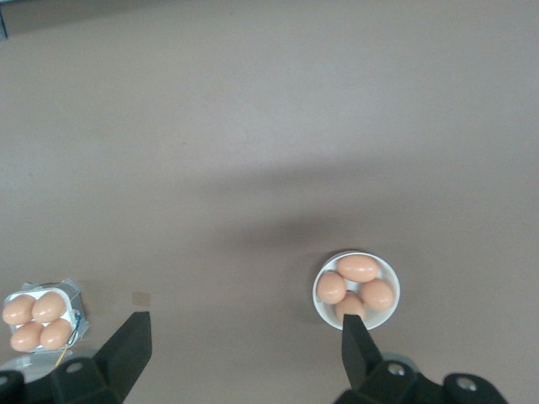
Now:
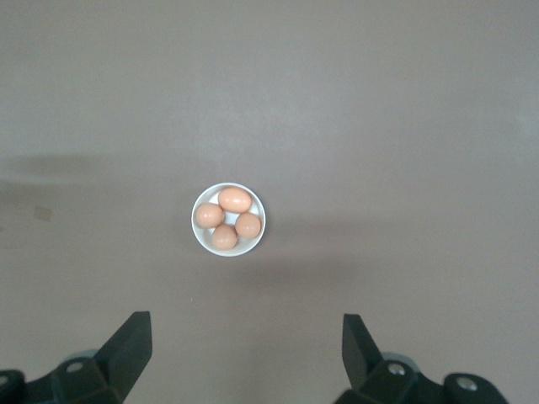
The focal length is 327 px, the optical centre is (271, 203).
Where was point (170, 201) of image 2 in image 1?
[278, 272]
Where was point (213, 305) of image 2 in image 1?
[336, 375]
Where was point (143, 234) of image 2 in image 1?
[252, 310]
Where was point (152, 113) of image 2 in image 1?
[247, 178]
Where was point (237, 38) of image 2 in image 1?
[338, 79]
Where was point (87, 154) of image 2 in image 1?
[181, 232]
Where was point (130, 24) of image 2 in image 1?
[213, 81]
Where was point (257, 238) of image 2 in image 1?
[391, 309]
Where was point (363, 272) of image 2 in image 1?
[507, 326]
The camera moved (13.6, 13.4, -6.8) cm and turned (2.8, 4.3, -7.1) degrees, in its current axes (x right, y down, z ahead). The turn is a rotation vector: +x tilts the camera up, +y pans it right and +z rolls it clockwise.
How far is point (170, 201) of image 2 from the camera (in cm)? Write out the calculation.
Match in image 1: (278, 272)
Lens distortion: small
Corrected for the turn = (278, 272) rotated by (-2.8, -4.3, 7.1) degrees = (244, 288)
Disparity in y = 288 - 201 = 87 px
Pixels from centre = 288 - 203 = 85 px
Depth = (focal length * move down - pixels from centre * move ahead) / disparity = (327 * 13.4 - 85 * (-6.8)) / 87 = (4381.8 - (-578)) / 87 = 4959.8 / 87 = 57.0 cm
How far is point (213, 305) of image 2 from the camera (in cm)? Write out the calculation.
Match in image 1: (336, 375)
Lens distortion: small
Corrected for the turn = (336, 375) rotated by (-2.8, -4.3, 7.1) degrees = (289, 400)
Disparity in y = 400 - 305 = 95 px
Pixels from centre = 400 - 203 = 197 px
Depth = (focal length * move down - pixels from centre * move ahead) / disparity = (327 * 13.4 - 197 * (-6.8)) / 95 = (4381.8 - (-1339.6)) / 95 = 5721.4 / 95 = 60.2 cm
